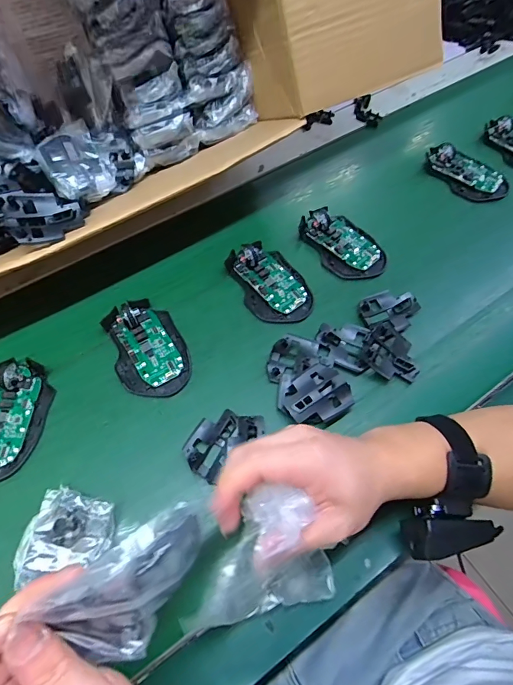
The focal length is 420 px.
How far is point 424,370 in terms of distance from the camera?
1.433 ft

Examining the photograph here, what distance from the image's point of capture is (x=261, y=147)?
0.45m

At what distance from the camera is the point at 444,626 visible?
43.5 centimetres

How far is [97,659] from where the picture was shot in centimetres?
22.8

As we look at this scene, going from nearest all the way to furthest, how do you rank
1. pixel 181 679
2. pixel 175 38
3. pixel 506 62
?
pixel 181 679
pixel 175 38
pixel 506 62

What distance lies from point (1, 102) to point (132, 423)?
321 millimetres

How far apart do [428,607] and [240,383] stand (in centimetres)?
31.5

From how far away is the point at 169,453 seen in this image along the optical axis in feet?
1.32

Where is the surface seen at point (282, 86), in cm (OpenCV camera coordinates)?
(2.9, -28.3, 46.1)

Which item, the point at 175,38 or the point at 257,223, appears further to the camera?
the point at 257,223

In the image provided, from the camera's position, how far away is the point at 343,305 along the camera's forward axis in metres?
0.48

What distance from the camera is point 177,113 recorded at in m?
0.47

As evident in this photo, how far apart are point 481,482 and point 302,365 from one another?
0.19 meters

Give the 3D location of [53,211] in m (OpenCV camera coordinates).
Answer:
(-0.192, -0.124, 0.395)

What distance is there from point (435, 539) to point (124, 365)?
324 millimetres

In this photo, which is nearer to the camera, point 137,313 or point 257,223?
point 137,313

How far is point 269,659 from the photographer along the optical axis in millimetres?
330

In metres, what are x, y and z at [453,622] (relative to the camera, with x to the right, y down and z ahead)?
(0.207, 0.295, 0.440)

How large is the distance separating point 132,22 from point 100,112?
95 mm

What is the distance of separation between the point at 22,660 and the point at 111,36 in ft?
1.71

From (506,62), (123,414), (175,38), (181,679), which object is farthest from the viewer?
(506,62)

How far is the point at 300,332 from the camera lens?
459mm

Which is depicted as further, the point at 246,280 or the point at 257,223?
the point at 257,223
